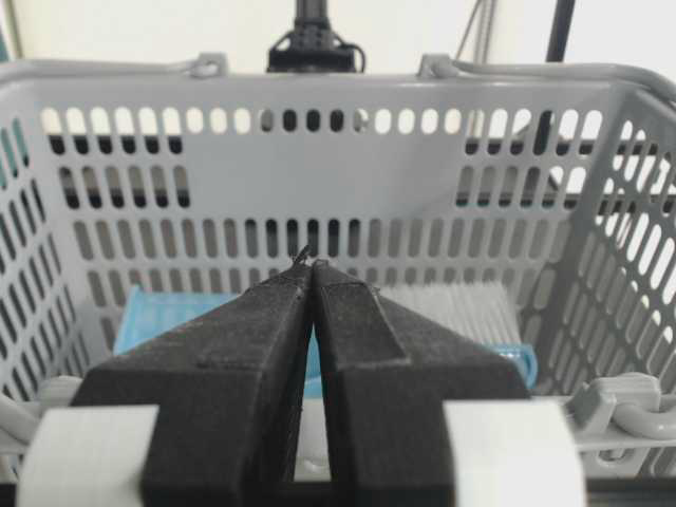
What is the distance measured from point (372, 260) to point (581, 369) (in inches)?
6.84

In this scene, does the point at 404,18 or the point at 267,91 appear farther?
the point at 404,18

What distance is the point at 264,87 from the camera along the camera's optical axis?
404mm

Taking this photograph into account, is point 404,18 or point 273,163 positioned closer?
point 273,163

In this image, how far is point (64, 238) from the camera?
1.548ft

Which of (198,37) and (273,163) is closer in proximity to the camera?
(273,163)

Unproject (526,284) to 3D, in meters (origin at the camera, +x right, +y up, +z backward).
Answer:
(0.161, -0.028, -0.537)

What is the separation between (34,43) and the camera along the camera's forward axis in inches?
41.72

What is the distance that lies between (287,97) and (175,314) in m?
0.172

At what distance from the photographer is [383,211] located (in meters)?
0.474

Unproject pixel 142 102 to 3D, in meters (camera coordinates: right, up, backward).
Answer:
(-0.111, 0.088, -0.405)

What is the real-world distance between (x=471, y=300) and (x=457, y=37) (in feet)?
2.338

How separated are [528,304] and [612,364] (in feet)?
0.345

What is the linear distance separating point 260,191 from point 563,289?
250mm

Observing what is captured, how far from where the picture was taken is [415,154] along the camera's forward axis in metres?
0.445

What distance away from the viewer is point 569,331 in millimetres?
516

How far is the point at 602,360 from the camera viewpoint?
46.6 cm

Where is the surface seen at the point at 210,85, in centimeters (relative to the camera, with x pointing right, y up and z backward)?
(-6.8, 9.7, -39.8)

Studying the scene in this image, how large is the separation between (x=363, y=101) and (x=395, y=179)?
66 mm

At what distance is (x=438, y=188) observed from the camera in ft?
1.520

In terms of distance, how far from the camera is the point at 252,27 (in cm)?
104.4
